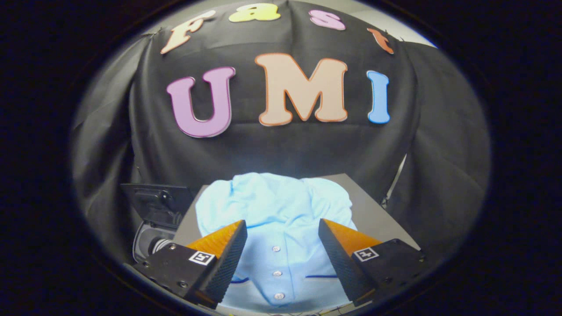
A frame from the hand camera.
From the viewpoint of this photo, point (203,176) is 614 mm away.
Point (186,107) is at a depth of 446 mm.
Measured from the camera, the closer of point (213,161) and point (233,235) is point (233,235).
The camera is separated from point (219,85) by 414 mm.
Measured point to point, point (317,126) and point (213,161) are 479 mm apart.
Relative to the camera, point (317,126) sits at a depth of 553 mm.
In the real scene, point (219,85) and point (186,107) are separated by 177 mm, point to point.
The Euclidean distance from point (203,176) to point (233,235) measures 611 mm.
